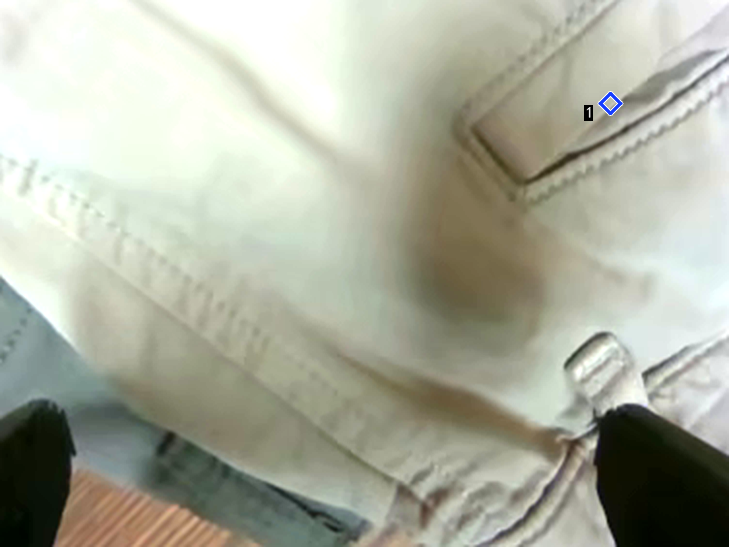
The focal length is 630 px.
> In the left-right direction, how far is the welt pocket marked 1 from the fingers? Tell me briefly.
Something like 0.046 m to the right.
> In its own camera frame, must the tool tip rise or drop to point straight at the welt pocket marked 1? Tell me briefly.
Move the hand up.
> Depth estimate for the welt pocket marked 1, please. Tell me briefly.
I'd say 0.104 m.
